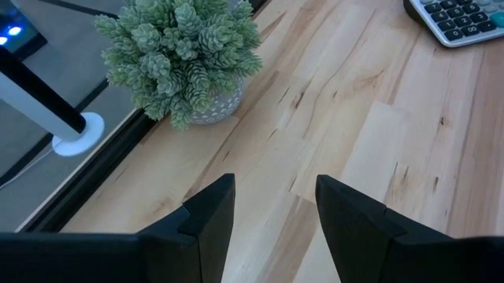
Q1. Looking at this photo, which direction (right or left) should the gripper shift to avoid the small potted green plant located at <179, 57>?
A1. right

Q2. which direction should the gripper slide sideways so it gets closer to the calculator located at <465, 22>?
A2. right

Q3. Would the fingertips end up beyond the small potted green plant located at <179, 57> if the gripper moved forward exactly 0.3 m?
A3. yes

